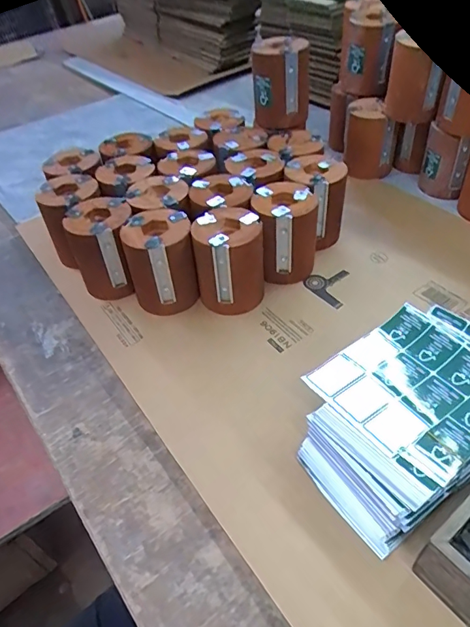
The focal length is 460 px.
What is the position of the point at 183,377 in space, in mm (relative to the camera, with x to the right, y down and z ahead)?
(-54, 68, 491)

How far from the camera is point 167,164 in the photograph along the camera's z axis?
2.104 ft

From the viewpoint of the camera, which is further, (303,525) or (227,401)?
(227,401)

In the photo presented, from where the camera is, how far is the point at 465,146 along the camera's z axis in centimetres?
64.4

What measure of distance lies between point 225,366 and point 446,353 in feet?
0.723

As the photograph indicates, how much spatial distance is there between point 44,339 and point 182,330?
17.3 cm

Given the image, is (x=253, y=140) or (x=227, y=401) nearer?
(x=227, y=401)

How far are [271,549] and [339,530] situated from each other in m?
0.059

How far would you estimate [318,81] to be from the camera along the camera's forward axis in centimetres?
94.0

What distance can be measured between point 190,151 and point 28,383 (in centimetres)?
38.6

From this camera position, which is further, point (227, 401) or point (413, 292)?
point (413, 292)

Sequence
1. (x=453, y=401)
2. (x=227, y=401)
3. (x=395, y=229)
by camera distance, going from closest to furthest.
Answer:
(x=453, y=401) < (x=227, y=401) < (x=395, y=229)

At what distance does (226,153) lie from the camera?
2.145 feet

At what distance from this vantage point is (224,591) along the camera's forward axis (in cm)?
35.7

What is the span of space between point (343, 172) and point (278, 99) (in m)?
0.176

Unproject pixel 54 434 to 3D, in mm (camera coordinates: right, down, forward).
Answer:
(-182, 122, 465)

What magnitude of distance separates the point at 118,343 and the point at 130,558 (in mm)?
233

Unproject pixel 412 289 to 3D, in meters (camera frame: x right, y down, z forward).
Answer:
(0.217, -0.030, 0.565)

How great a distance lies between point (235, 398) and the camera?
0.477 m

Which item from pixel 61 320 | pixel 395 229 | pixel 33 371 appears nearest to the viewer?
pixel 33 371

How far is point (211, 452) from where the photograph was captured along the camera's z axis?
0.437 m

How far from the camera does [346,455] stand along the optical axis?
373mm

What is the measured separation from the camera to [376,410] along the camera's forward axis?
376 mm
